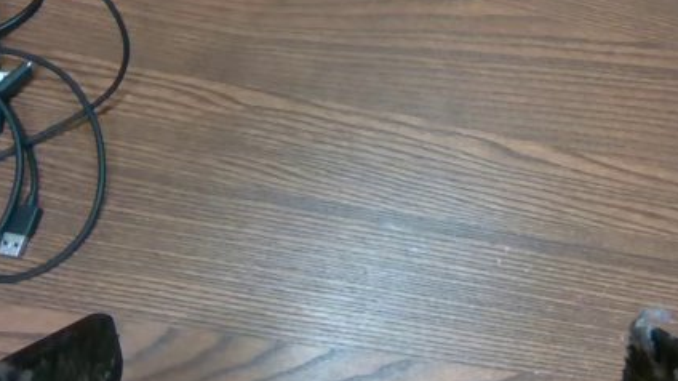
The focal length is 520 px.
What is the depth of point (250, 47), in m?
0.372
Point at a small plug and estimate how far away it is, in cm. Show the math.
Pixel: (21, 226)
Edge pixels: (9, 254), (30, 206)
Span in pixels = √((30 − 9)² + (254 − 206)²) = 52 px
Actual span ≈ 2.9 cm
Depth = focal length × actual span ÷ span in pixels = 520 × 2.9 ÷ 52 = 29.0 cm
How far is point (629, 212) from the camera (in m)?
0.388
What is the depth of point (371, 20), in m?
0.401
